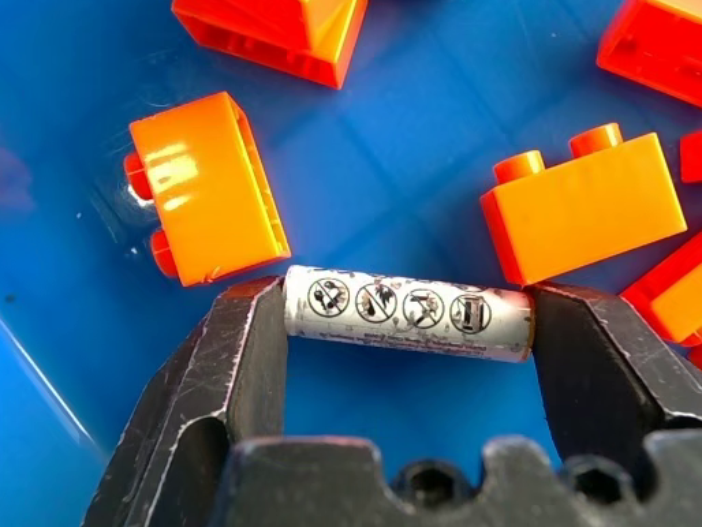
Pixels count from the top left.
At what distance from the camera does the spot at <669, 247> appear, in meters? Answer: 0.115
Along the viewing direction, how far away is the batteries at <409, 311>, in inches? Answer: 4.0
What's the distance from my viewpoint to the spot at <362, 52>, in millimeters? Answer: 120
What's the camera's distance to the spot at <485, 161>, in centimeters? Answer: 11.9
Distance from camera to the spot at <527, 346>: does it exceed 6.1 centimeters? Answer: yes
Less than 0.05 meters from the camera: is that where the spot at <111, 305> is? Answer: no
